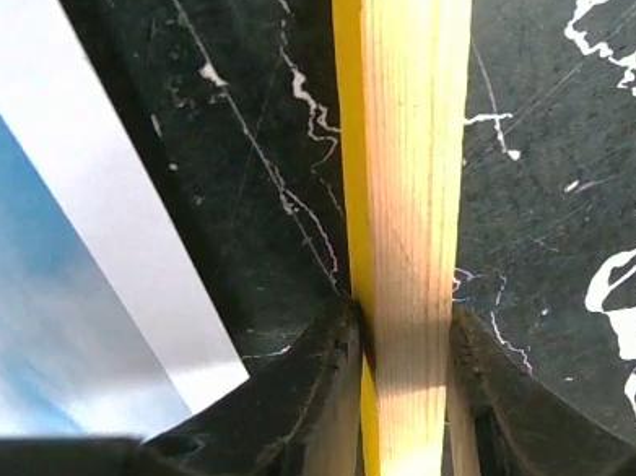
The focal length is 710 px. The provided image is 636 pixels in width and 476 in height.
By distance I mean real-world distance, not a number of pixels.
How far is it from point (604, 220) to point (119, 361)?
0.106m

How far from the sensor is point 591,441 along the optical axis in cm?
7.4

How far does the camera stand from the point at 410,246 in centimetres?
12.3

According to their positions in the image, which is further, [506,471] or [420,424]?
[420,424]

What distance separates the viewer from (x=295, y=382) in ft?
0.330

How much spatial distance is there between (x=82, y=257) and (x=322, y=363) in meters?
0.047

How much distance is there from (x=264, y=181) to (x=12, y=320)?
51 mm

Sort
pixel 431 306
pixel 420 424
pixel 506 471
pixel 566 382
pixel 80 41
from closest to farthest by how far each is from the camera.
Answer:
pixel 506 471
pixel 80 41
pixel 431 306
pixel 420 424
pixel 566 382

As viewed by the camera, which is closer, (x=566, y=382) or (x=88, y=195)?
(x=88, y=195)

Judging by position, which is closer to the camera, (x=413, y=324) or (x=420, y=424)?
(x=413, y=324)

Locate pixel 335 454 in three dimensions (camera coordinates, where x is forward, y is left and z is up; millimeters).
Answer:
(112, -3, -34)

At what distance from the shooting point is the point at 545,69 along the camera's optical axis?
0.400 ft

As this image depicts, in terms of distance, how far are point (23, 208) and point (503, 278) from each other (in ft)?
0.319

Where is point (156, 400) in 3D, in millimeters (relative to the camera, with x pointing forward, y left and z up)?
(154, 33, -34)

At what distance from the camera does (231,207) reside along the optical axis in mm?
129

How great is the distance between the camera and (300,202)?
0.431 feet

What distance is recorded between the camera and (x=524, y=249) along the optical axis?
15.1cm

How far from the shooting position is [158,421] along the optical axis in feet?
0.520

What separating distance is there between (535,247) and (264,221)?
0.061 m

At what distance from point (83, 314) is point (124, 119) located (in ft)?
0.130

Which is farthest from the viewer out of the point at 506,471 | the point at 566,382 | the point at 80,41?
the point at 566,382

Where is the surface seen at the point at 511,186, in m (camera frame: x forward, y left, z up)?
(0.139, -0.039, 0.011)

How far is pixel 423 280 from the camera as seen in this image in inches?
5.06
